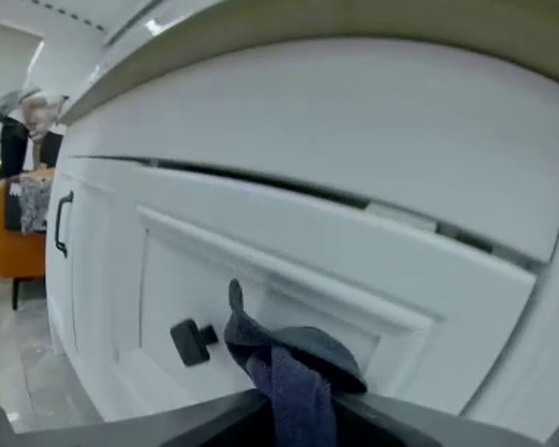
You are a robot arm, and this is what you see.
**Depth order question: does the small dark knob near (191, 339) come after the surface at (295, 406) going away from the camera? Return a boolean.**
true

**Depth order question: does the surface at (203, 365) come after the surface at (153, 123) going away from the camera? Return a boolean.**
false

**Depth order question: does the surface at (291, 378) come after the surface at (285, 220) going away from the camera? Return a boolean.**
false

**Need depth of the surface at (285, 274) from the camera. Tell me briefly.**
Approximately 10.5 cm.

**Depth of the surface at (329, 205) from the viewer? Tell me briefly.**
The depth is 10.1 cm.

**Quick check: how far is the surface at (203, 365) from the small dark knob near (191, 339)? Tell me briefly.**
Best guess: 2.4 cm.

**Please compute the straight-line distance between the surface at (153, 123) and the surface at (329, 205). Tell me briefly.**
It comes to 19.5 cm.

